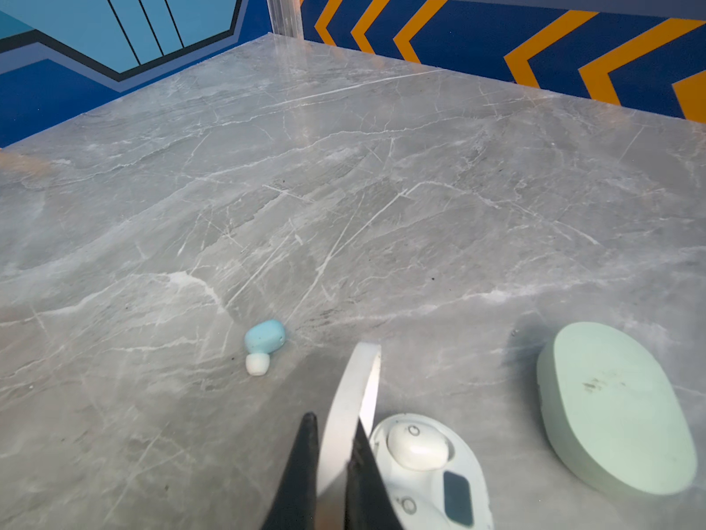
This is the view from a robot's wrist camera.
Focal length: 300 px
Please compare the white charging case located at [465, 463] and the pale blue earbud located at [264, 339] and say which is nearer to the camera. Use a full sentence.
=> The white charging case located at [465, 463] and the pale blue earbud located at [264, 339] differ in depth, and the closer of them is the white charging case.
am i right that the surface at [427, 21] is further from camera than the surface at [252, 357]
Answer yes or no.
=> Yes.
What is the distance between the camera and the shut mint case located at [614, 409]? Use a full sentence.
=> The camera is separated from the shut mint case located at [614, 409] by 11.9 centimeters.
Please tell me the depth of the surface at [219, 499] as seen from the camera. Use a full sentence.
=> The surface at [219, 499] lies at roughly 12.2 centimeters from the camera.
